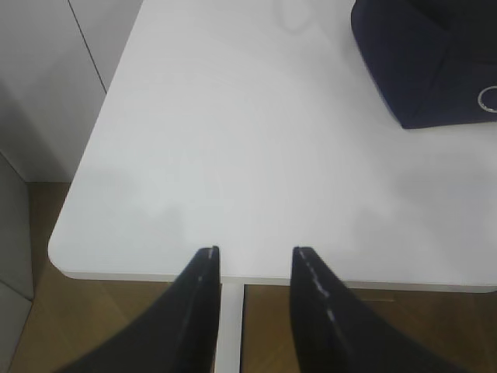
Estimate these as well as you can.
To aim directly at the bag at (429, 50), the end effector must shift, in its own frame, up.
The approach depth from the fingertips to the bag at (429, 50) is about 29cm.
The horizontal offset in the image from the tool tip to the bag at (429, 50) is 17cm to the right.
